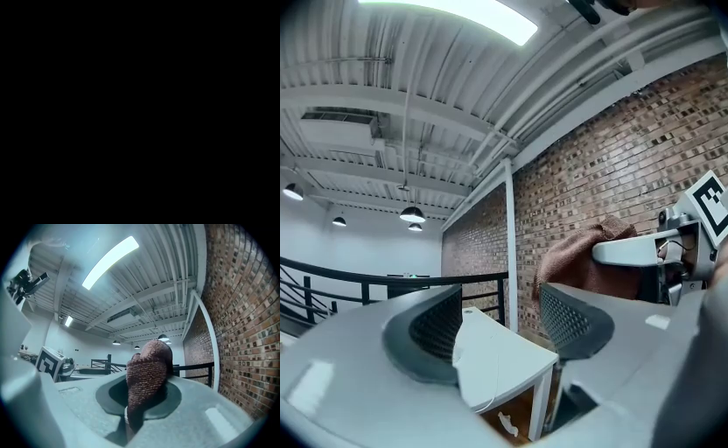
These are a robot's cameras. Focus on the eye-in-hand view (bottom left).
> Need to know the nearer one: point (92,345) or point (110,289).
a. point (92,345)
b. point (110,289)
b
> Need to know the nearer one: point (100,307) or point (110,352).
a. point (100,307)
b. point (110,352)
a
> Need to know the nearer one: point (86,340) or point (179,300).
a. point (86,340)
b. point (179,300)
b
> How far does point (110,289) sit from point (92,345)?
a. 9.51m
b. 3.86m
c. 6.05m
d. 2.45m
b
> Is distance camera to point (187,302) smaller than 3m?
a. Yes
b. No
a
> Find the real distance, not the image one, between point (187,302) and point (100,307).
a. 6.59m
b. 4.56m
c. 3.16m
c
